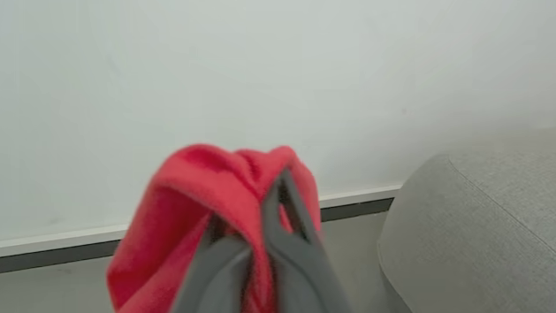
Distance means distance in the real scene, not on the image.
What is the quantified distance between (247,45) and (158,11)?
15.0 cm

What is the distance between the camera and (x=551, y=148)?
63.5cm

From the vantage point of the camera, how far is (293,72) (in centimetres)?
74.2

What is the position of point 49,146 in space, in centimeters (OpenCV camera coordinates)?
(-35.6, -1.6, 64.6)

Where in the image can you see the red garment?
(175, 222)

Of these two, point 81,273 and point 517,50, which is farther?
point 517,50

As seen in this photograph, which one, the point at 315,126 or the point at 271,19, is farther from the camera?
the point at 315,126

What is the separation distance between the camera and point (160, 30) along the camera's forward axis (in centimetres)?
61.8

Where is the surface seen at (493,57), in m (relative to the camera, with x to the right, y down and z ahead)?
(0.440, -0.202, 0.902)

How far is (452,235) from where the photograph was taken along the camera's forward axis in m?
0.59

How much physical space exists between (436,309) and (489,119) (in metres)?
0.55

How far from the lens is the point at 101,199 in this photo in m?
0.73

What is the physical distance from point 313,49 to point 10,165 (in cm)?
52.2

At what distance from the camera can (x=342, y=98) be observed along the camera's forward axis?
0.81m

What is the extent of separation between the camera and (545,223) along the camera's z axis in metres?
0.52

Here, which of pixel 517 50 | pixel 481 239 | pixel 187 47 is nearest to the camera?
pixel 481 239

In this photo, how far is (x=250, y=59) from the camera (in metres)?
0.70

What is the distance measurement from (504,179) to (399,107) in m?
0.33
